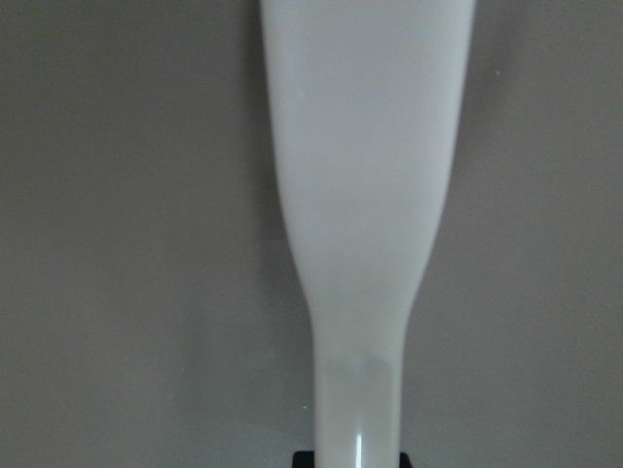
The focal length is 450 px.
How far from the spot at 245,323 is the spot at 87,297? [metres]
0.082 m
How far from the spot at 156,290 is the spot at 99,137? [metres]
0.078 m
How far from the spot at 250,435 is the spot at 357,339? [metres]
0.130 m
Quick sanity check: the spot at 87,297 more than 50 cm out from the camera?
no
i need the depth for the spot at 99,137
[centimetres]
19.7 cm
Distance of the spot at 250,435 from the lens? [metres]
0.268 m
